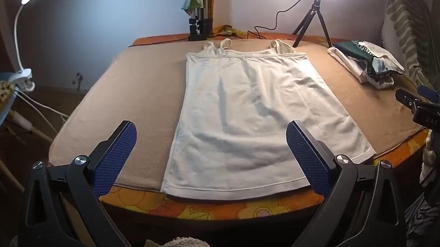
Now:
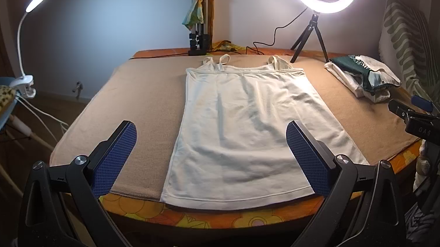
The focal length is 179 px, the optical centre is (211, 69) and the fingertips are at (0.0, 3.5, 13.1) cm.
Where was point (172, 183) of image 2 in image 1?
[173, 172]
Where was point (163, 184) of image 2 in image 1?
[164, 173]
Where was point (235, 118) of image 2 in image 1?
[238, 102]
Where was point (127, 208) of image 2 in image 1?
[127, 200]
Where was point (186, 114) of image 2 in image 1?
[187, 100]
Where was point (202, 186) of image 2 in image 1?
[205, 175]
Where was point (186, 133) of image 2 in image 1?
[187, 119]
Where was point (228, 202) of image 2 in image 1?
[232, 191]
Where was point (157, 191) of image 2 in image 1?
[157, 181]
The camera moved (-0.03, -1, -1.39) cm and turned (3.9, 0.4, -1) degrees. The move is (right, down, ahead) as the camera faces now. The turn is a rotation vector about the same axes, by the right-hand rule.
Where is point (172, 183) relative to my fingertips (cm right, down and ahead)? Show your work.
In image 1: (173, 172)
Lens distortion: too large to triangulate
Depth by eye ≈ 24.3 cm
Right of the camera ≈ -6.5 cm
Down from the camera ≈ 18.6 cm
Offset = (right, down, depth) - fingertips = (-6.5, 18.6, 24.3) - (0.0, 3.5, 13.1) = (-6.5, 15.1, 11.2) cm
Would closing now pinch that exact spot? no
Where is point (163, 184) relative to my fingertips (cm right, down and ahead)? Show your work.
In image 1: (164, 173)
Lens distortion: too large to triangulate
Depth by eye ≈ 24.3 cm
Right of the camera ≈ -8.0 cm
Down from the camera ≈ 19.0 cm
Offset = (right, down, depth) - fingertips = (-8.0, 19.0, 24.3) - (0.0, 3.5, 13.1) = (-8.0, 15.5, 11.2) cm
Would closing now pinch that exact spot? no
